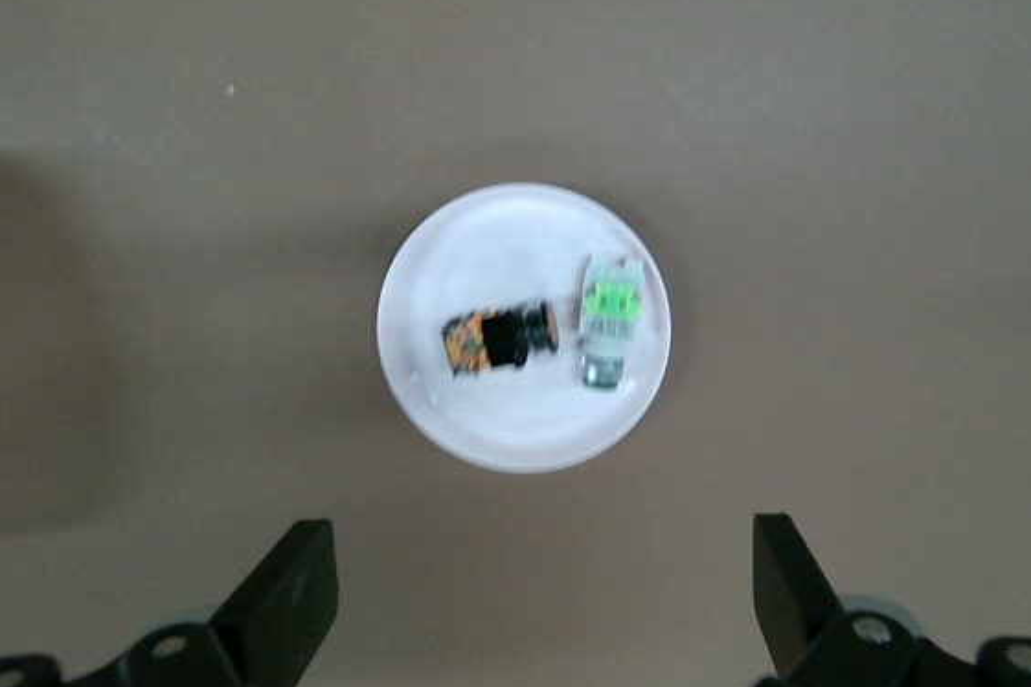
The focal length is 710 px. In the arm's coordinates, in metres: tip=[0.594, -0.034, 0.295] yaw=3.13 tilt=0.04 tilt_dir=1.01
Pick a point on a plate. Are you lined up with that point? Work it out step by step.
Plate: pixel (521, 436)
Where the gripper would land: (577, 302)
Offset right in the picture ≈ -0.039 m
Offset up in the picture ≈ -0.093 m
Picture right, in the arm's axes = (cos(yaw), sin(yaw)) = (cos(3.13), sin(3.13)) = (-1.000, 0.012)
Picture up, in the arm's axes = (-sin(yaw), cos(yaw)) = (-0.012, -1.000)
Move = offset right × picture right + offset up × picture up = -0.039 × (-1.000, 0.012) + (-0.093) × (-0.012, -1.000) = (0.040, 0.093) m
New position = tip + move = (0.594, -0.034) + (0.040, 0.093) = (0.634, 0.059) m
Length of the move = √(0.040² + 0.093²) = 0.101 m
Lined up (within 0.02 m)? 0.101 ≥ 0.02, so no
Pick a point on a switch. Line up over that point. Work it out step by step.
Switch: pixel (495, 342)
Where the gripper would land: (577, 302)
Offset right in the picture ≈ -0.050 m
Offset up in the picture ≈ -0.023 m
Picture right, in the arm's axes = (cos(yaw), sin(yaw)) = (cos(3.13), sin(3.13)) = (-1.000, 0.012)
Picture up, in the arm's axes = (-sin(yaw), cos(yaw)) = (-0.012, -1.000)
Move = offset right × picture right + offset up × picture up = -0.050 × (-1.000, 0.012) + (-0.023) × (-0.012, -1.000) = (0.050, 0.022) m
New position = tip + move = (0.594, -0.034) + (0.050, 0.022) = (0.644, -0.012) m
Length of the move = √(0.050² + 0.022²) = 0.055 m
Lined up to begin with (within 0.02 m)? 0.055 ≥ 0.02, so no
